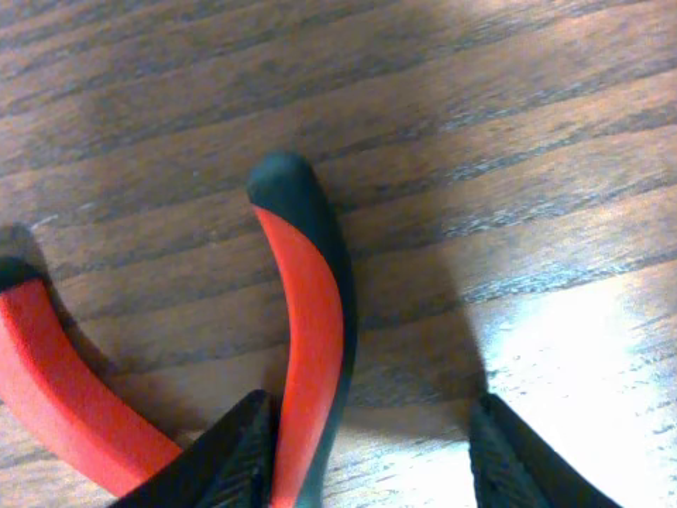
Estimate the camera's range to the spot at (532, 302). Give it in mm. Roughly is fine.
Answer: Around 90 mm.
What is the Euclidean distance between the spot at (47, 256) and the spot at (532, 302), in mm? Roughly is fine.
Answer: About 101 mm, straight-line.
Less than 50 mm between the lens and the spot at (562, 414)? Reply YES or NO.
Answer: NO
